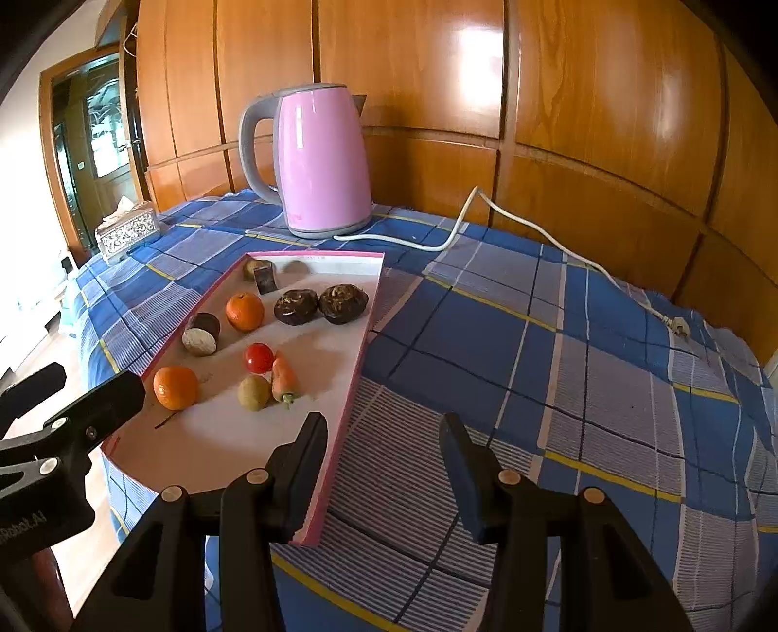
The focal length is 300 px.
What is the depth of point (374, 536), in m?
0.15
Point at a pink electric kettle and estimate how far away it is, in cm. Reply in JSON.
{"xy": [320, 161], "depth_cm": 35.6}
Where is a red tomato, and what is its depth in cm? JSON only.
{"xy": [257, 356], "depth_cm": 22.5}
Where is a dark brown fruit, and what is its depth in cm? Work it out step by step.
Location: (341, 304)
Opposite edges: (324, 315), (361, 289)
Size in pixels = √((361 − 324)² + (315 − 289)²) = 45 px
True size ≈ 4.2 cm
Depth = focal length × true size / size in pixels = 300 × 4.2 / 45 = 28.0 cm
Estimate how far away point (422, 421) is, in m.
0.21
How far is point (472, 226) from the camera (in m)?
0.46
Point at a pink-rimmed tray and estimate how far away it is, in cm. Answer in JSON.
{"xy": [212, 442], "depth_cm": 18.8}
